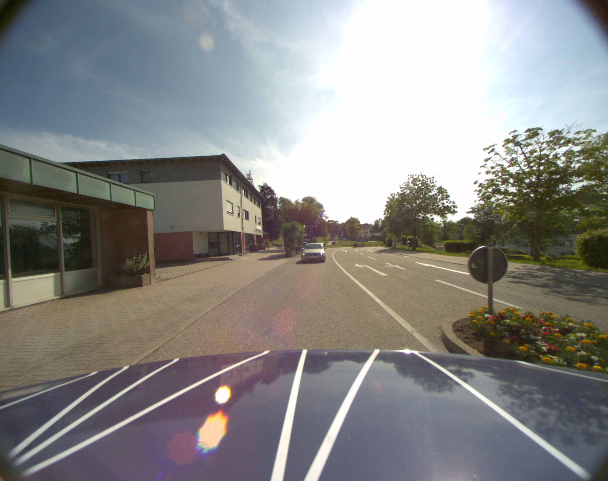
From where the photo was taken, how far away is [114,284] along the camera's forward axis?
7.58 metres

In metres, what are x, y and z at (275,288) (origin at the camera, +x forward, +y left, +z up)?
(7.83, 1.10, -1.65)

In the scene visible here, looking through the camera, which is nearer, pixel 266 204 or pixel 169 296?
pixel 169 296

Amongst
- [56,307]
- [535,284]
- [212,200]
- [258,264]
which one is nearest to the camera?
[56,307]

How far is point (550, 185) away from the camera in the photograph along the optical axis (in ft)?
30.6

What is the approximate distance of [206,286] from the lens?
8093mm

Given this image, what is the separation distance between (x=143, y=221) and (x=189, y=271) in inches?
230

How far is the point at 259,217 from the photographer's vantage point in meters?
34.9

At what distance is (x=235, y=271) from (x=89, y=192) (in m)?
7.34

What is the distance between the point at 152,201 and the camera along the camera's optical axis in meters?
8.34

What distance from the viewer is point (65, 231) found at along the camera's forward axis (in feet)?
22.6

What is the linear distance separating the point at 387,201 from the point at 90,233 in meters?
34.2

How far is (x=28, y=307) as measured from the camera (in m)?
5.46

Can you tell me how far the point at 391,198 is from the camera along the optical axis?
32313mm

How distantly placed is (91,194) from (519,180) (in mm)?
15874

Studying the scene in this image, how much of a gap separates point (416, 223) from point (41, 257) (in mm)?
32974

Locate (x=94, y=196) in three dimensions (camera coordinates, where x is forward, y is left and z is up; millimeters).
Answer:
(6024, 5935, 1293)

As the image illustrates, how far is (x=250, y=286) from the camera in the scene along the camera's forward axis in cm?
818

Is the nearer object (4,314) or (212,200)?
(4,314)

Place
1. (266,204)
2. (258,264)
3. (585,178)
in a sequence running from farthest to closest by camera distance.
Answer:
(266,204) > (258,264) > (585,178)

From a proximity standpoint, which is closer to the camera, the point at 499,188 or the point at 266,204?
the point at 499,188

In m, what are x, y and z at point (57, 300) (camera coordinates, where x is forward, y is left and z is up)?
(6.10, 7.08, -1.63)

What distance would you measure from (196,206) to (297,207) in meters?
17.3
